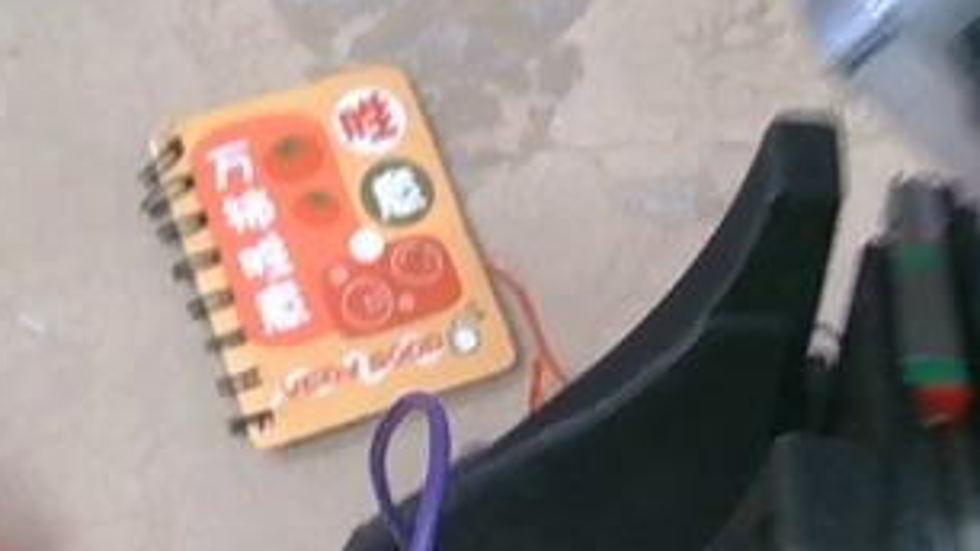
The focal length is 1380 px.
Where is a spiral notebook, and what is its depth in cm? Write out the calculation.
Position in the image: (302, 203)
Edge pixels: (263, 98), (383, 413)
Span in the image = sqrt((383 - 263)^2 + (413 - 98)^2) = 337 px
Physical span: about 10.3 cm
Depth = focal length * physical span / span in the image = 1380 * 10.3 / 337 = 42.2 cm
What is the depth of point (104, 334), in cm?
40.4
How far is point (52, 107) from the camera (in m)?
0.423
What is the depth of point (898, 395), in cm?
16.7
